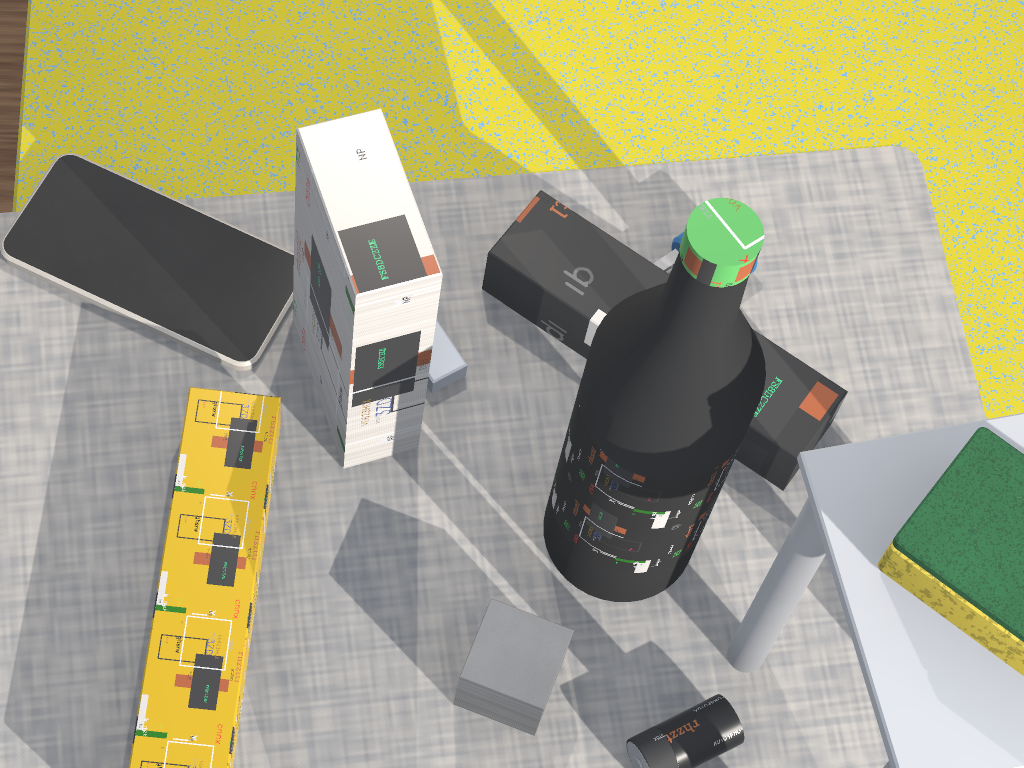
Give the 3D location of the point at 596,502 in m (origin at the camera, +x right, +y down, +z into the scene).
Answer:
(0.038, 0.054, 1.047)

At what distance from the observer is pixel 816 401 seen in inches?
45.24

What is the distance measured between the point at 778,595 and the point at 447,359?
9.04 inches

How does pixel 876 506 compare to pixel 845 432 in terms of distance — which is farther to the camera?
pixel 845 432

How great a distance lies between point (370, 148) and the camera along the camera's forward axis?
3.351 feet

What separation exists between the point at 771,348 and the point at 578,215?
12.0cm

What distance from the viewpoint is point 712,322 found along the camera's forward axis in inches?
36.15

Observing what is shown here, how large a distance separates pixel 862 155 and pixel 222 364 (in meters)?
0.37

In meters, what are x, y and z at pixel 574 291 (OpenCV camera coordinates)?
(0.031, -0.046, 1.163)

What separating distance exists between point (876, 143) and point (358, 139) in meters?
0.36

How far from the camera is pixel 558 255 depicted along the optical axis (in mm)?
1171

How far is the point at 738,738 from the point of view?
109.1cm

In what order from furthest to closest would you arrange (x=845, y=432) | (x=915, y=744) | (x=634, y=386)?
(x=845, y=432) > (x=634, y=386) > (x=915, y=744)

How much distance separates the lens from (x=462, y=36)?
1273mm

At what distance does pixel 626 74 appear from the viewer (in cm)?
127.2

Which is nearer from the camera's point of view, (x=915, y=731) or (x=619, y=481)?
(x=915, y=731)

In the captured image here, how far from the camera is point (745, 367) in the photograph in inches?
37.79
